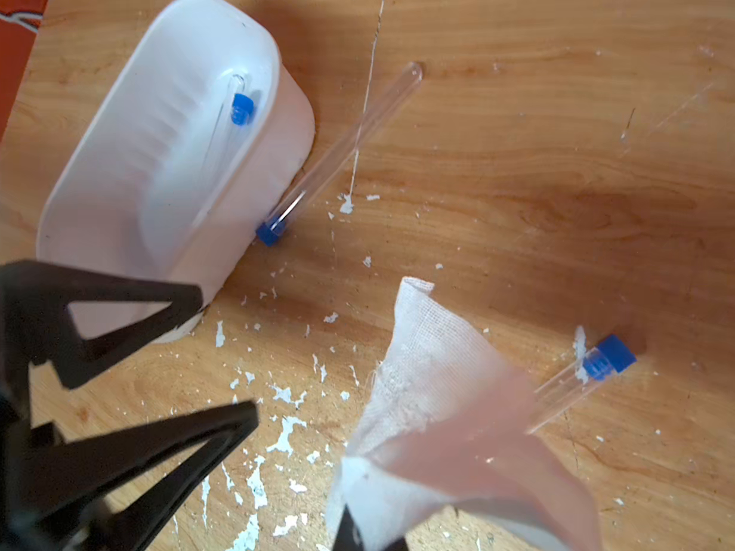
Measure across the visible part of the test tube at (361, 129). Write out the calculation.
True size: about 16.7 cm
Edge pixels: (261, 239), (421, 65)
Apparent size = sqrt((421 - 261)^2 + (239 - 65)^2) = 236 px
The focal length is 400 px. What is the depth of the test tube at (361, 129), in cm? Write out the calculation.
Distance from the camera = focal length * true size / apparent size = 400 * 16.7 / 236 = 28.3 cm
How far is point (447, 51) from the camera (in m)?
0.28
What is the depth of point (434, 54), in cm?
28.1
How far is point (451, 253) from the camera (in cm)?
25.2
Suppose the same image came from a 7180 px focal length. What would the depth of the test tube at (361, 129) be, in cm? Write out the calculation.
Distance from the camera = focal length * true size / apparent size = 7180 * 16.7 / 236 = 508.1 cm
